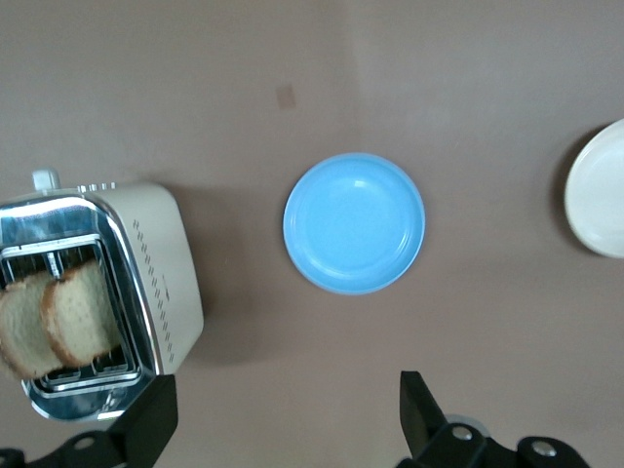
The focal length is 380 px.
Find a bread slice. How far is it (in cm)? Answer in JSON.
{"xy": [81, 329], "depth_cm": 37.1}
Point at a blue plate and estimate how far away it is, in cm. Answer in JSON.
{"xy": [354, 214], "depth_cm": 54.6}
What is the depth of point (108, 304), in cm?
40.5
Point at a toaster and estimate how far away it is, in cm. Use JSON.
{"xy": [127, 226], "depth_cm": 38.6}
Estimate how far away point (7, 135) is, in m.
0.525
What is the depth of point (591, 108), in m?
0.525
